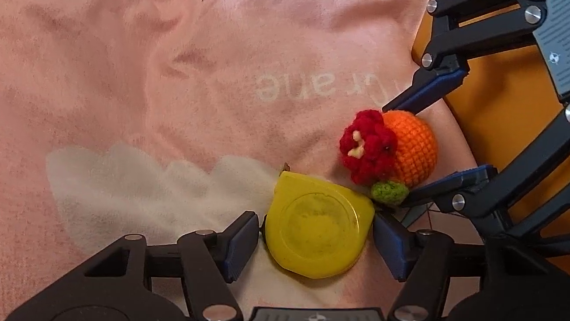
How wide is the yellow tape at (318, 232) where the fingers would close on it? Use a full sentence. Measured across, the yellow tape at (318, 232) comes to 4.8 cm.
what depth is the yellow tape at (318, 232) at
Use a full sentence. Along the camera's viewing axis, the yellow tape at (318, 232) is 14.5 cm out.
